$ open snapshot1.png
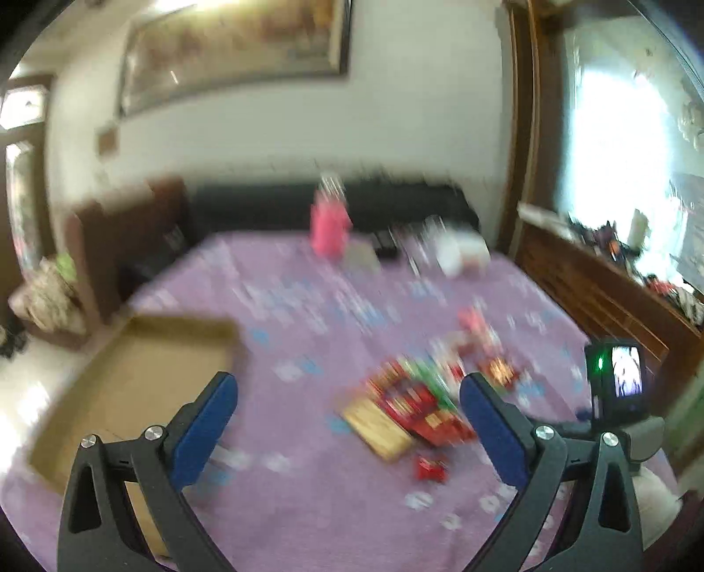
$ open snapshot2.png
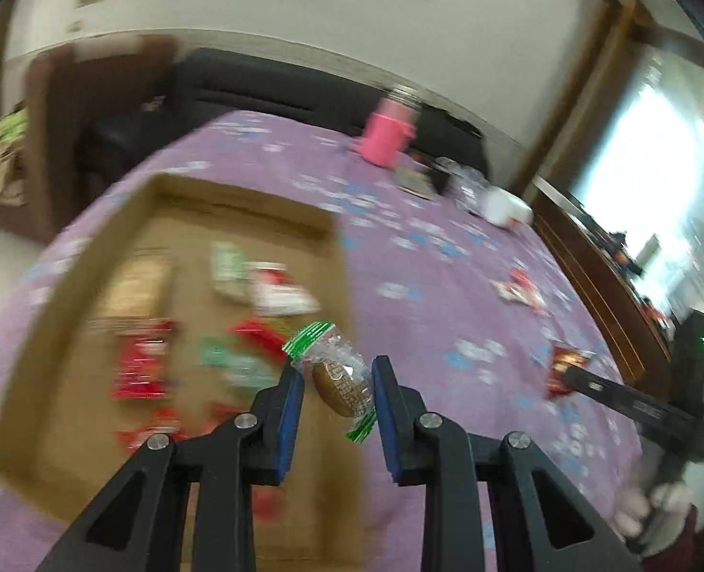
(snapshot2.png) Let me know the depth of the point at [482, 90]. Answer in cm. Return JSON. {"result_cm": 140.0}
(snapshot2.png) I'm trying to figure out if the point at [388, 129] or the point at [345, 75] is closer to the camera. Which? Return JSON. {"result": "point at [388, 129]"}
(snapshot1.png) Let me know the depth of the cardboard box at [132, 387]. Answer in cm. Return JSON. {"result_cm": 24.6}
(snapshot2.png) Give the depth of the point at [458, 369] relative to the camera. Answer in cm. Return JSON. {"result_cm": 26.7}
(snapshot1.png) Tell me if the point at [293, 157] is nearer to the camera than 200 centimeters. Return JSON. {"result": true}
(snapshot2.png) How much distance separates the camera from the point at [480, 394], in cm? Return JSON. {"result_cm": 25.3}
